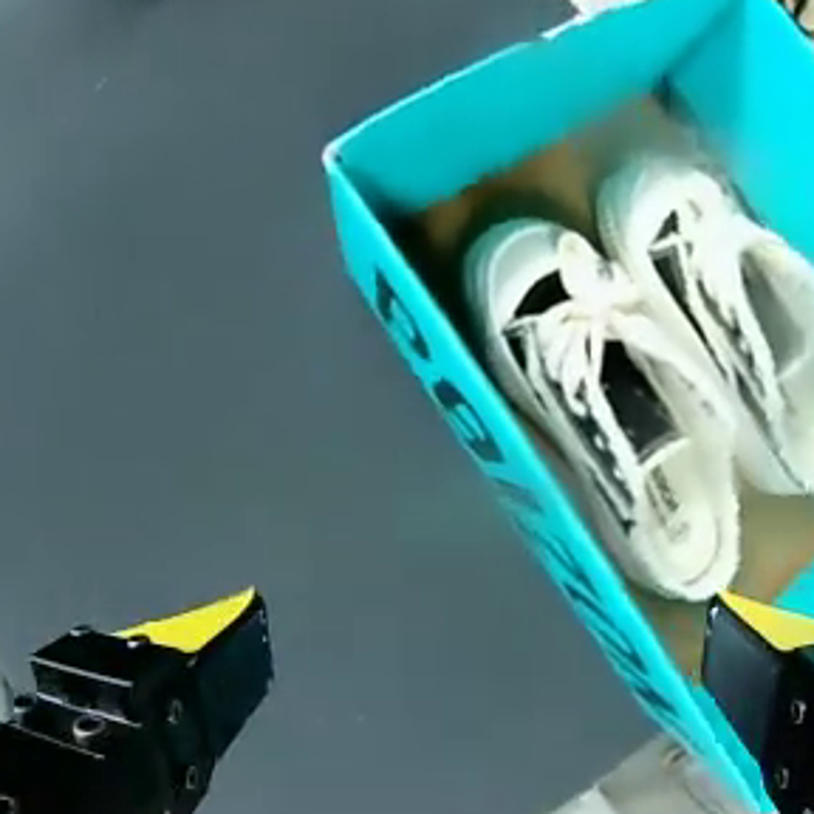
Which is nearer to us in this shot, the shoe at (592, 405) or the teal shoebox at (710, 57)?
shoe

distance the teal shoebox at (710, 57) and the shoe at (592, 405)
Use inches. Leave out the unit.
10.4

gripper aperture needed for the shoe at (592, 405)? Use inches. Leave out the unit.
3.6

